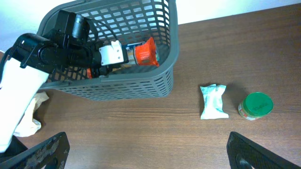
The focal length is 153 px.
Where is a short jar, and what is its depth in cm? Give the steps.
Position in the image: (255, 105)
Endpoints: (239, 113), (270, 98)
Span in the image = √((270 − 239)² + (113 − 98)²) = 34 px
Actual span ≈ 9.5 cm
Distance from the camera = focal length × actual span ÷ span in the image = 153 × 9.5 ÷ 34 = 42.8 cm
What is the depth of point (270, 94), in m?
0.491
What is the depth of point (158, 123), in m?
0.551
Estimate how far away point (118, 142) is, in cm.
56.3
